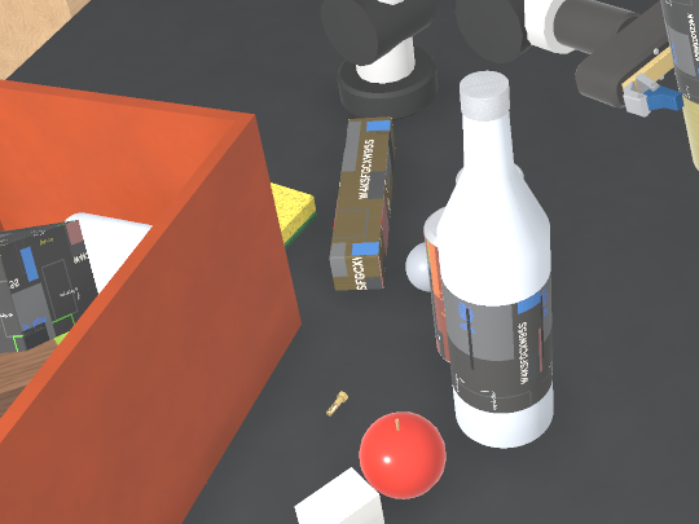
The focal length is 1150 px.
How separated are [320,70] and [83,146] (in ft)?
1.394

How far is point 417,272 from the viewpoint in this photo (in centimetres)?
98.4

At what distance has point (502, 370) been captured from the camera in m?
0.813

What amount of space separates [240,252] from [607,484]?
32.0 cm

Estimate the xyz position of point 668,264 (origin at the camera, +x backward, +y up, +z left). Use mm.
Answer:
(-996, -2, -276)

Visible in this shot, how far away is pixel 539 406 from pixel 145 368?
291 millimetres

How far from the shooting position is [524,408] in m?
0.844

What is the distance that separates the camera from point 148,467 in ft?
2.618

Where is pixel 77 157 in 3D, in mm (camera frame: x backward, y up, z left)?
(-952, 86, 224)

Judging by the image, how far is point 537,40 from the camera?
3.419 ft

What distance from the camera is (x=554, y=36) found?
103.5 centimetres

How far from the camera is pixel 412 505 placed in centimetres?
84.3

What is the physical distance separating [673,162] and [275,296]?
42.1 centimetres

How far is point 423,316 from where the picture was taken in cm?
98.7
